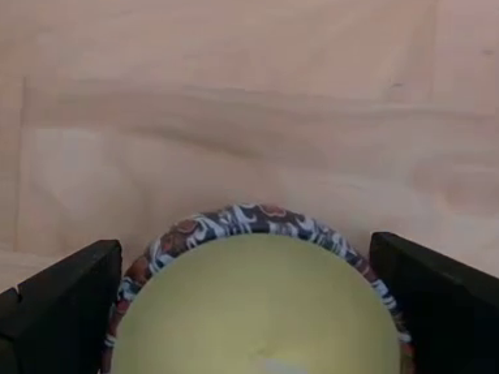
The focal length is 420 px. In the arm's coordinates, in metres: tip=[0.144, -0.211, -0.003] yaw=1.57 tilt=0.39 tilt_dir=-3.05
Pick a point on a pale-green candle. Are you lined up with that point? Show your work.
Pale-green candle: pixel (257, 325)
Where the gripper would land: (245, 248)
Offset right in the image ≈ 0.001 m
Offset up in the image ≈ -0.011 m
Image right, in the arm's axes = (cos(yaw), sin(yaw)) = (cos(1.57), sin(1.57)) = (0.001, 1.000)
Image up, in the arm's axes = (-sin(yaw), cos(yaw)) = (-1.000, 0.001)
Move = offset right × image right + offset up × image up = 0.001 × (0.001, 1.000) + (-0.011) × (-1.000, 0.001) = (0.011, 0.001) m
Target = tip + move = (0.144, -0.211) + (0.011, 0.001) = (0.155, -0.210) m
Length of the move = √(0.011² + 0.001²) = 0.011 m
Lined up (within 0.02 m)? 0.011 < 0.02, so yes
